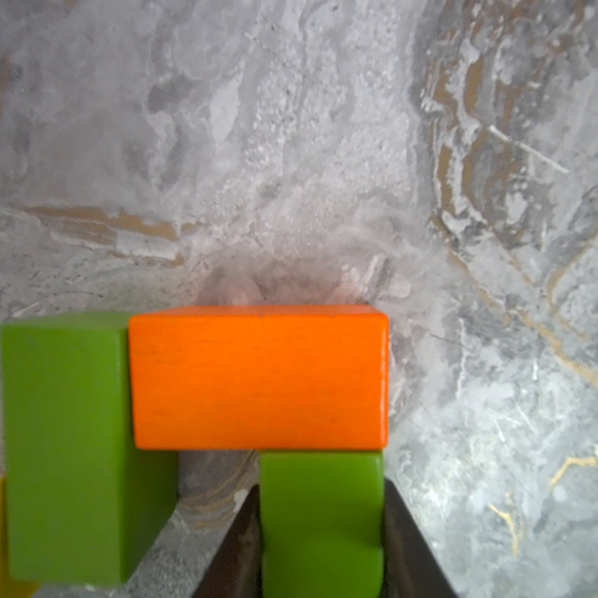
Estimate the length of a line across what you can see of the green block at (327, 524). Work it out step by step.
Physical size ≈ 2.8 cm
Endpoints: (261, 524), (382, 524)
Apparent size = 382 - 261 = 121 px
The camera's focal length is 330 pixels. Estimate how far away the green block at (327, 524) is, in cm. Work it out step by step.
Depth = focal length × physical size / apparent size = 330 × 2.8 / 121 = 7.6 cm
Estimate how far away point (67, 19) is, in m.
0.096
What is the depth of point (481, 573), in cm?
10.8
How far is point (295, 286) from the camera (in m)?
0.101
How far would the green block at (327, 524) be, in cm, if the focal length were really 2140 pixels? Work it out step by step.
Depth = focal length × physical size / apparent size = 2140 × 2.8 / 121 = 49.5 cm
